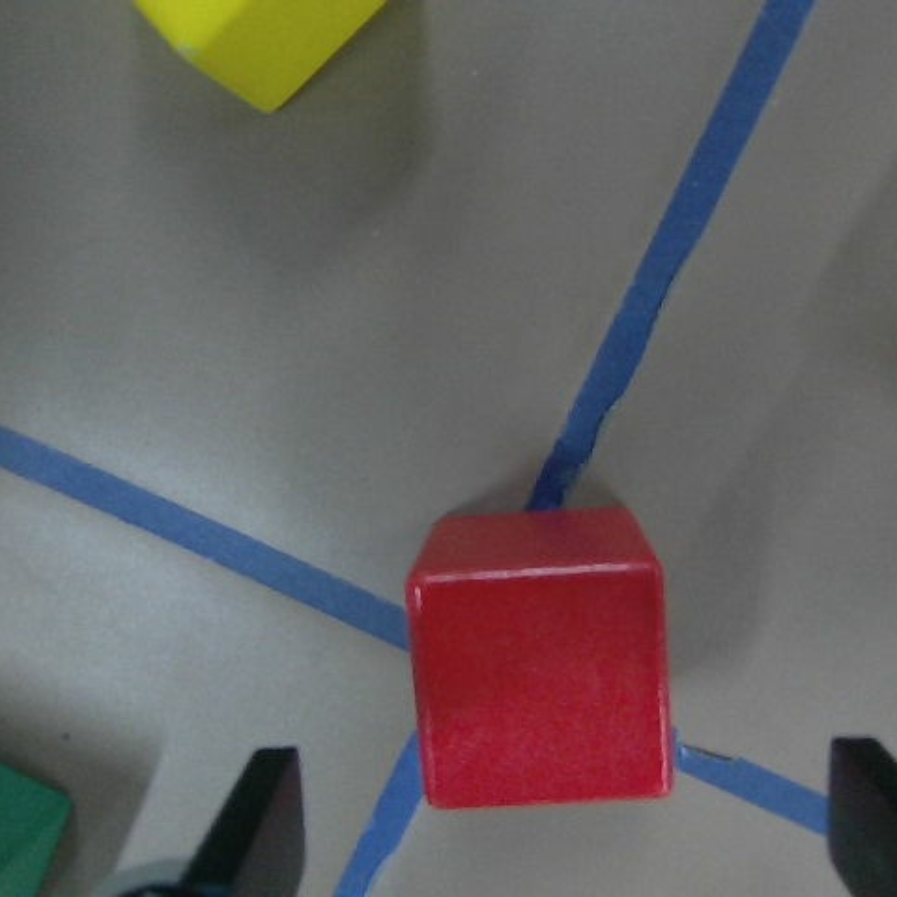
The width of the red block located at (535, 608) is 0.048 m.
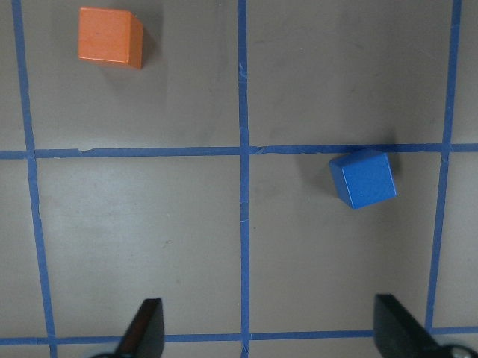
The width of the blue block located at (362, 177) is 0.062 m.
